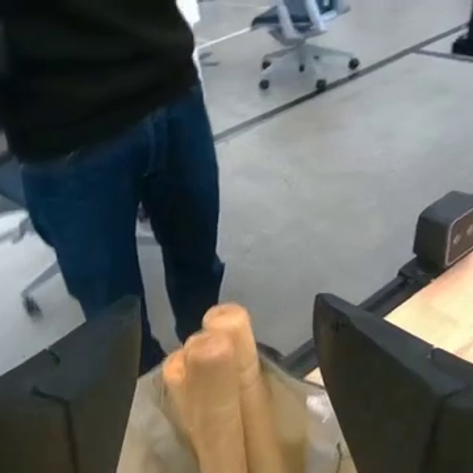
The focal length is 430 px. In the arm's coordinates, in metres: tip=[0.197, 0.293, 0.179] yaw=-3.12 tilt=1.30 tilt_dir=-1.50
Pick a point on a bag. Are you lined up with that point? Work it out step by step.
Bag: at (157, 452)
Going straight down, the gripper lands at: (250, 418)
Offset right in the image ≈ -0.035 m
Offset up in the image ≈ 0.001 m
Image right, in the arm's axes = (cos(yaw), sin(yaw)) = (cos(-3.12), sin(-3.12)) = (-1.000, -0.022)
Image up, in the arm's axes = (-sin(yaw), cos(yaw)) = (0.022, -1.000)
Move = offset right × image right + offset up × image up = -0.035 × (-1.000, -0.022) + 0.001 × (0.022, -1.000) = (0.035, 0.000) m
Goal = tip + move = (0.197, 0.293) + (0.035, 0.000) = (0.232, 0.293) m
Distance to move = √(0.035² + 0.000²) = 0.035 m
Lined up (within 0.02 m)? 0.035 ≥ 0.02, so no
